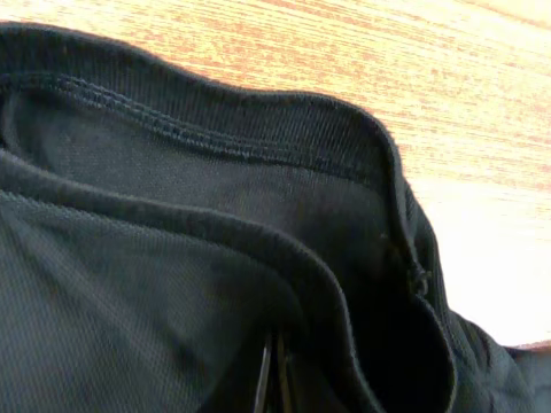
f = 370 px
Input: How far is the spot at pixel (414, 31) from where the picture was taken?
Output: 159 mm.
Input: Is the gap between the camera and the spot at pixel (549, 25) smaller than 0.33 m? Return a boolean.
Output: True
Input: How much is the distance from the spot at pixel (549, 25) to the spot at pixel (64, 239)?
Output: 249 mm.
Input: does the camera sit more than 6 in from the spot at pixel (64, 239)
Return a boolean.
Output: False
